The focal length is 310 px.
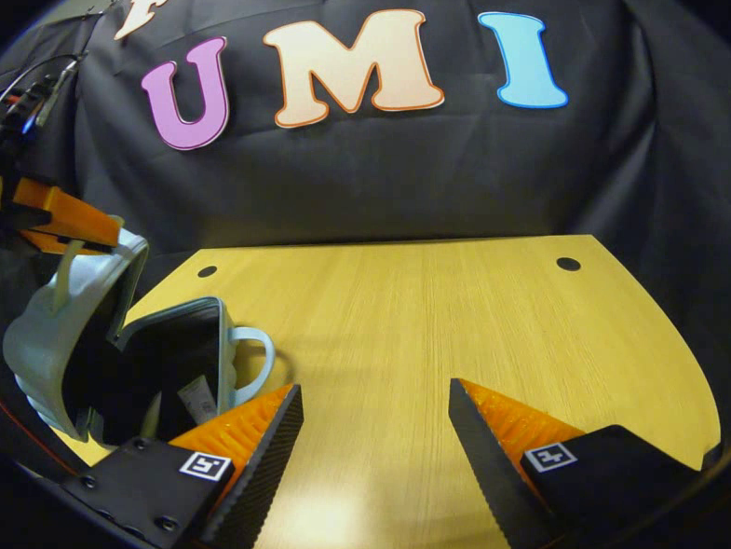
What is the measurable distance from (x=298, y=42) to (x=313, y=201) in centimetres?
44.0

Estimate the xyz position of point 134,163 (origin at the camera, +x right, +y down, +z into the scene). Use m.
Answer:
(-0.690, -0.361, 0.624)

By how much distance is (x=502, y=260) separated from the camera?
59.3 cm

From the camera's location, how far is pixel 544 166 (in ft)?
1.790

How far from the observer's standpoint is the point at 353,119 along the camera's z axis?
1.795 ft

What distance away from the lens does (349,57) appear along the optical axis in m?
0.462

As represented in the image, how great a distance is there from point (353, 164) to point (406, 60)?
293 mm

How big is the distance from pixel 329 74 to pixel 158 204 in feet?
2.064

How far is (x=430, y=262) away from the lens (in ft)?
2.054

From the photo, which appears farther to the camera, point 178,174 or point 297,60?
point 178,174

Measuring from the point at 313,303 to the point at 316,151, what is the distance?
0.368 m

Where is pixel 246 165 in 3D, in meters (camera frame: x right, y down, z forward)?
(-0.283, -0.289, 0.622)

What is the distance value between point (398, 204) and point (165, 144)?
2.121 ft

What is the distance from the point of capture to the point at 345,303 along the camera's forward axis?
0.546m

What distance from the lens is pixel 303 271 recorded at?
66.1cm

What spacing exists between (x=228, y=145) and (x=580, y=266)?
0.856m

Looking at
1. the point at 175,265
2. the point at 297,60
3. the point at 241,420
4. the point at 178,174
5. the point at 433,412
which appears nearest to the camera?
the point at 241,420

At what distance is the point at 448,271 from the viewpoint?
590 mm

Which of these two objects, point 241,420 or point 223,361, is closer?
point 241,420

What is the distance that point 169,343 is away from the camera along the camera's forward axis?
17.67 inches

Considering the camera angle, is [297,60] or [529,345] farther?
[297,60]

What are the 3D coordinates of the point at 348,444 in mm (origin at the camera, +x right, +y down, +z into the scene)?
(-21, 230, 303)

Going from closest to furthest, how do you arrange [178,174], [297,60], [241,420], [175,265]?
[241,420] < [297,60] < [178,174] < [175,265]
